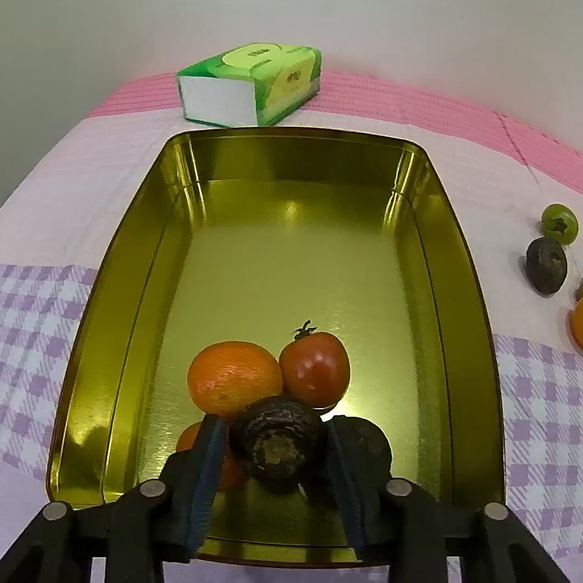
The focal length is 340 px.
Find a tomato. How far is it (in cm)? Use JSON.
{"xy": [314, 364], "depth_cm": 14.2}
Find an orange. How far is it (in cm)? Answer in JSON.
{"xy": [229, 375], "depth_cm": 13.1}
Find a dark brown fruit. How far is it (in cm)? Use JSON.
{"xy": [545, 256], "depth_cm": 17.4}
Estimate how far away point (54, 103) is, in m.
0.424
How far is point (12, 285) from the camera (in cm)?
20.4
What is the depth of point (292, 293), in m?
0.189
